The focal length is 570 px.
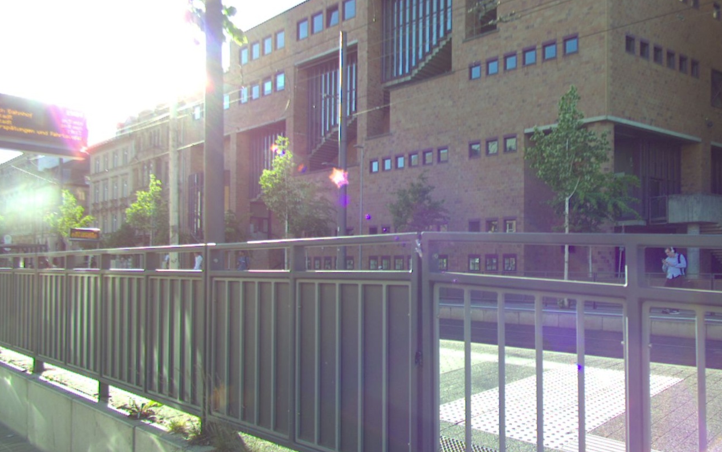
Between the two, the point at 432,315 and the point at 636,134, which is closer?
the point at 432,315

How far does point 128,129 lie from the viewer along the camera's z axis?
70384 mm

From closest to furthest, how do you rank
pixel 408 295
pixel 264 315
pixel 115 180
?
pixel 264 315 → pixel 408 295 → pixel 115 180

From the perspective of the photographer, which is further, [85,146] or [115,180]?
[115,180]

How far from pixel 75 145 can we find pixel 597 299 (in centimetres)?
1199

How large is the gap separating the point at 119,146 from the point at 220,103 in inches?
2898

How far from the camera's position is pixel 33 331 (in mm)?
4874

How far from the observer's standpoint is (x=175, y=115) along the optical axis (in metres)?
6.04

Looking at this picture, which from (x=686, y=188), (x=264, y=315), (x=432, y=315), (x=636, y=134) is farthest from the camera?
(x=686, y=188)

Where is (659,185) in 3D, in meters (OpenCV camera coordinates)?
(18.99, -2.51, 34.54)

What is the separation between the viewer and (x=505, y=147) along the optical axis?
102ft

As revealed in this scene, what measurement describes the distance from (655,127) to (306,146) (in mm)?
26547

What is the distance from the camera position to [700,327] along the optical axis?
978cm

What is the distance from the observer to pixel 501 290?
16.3m

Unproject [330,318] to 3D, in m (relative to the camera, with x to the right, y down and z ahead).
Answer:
(-0.78, 2.42, 15.37)

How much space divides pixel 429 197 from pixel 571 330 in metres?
23.5

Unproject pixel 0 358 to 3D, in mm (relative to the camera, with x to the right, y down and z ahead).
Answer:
(-3354, 1217, 5693)

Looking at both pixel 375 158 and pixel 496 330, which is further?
pixel 375 158

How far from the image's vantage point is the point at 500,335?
10880mm

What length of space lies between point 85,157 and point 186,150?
50.6 meters

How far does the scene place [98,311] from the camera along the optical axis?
3.90 meters

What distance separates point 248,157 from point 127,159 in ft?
76.8

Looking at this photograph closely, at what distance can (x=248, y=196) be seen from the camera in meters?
52.3
